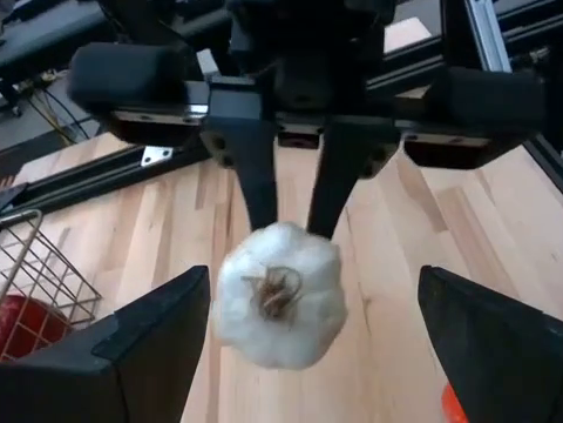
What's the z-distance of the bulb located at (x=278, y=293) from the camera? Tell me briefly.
0.111 m or so.
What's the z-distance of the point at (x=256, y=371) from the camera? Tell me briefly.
0.314 m or so.
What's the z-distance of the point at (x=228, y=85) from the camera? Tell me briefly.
0.152 m or so.
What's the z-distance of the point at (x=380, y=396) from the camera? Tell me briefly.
0.270 m or so.
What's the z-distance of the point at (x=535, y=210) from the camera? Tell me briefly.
0.321 m or so.
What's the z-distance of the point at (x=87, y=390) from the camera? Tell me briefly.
0.051 m or so.
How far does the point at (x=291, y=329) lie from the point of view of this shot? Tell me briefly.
0.113 m.
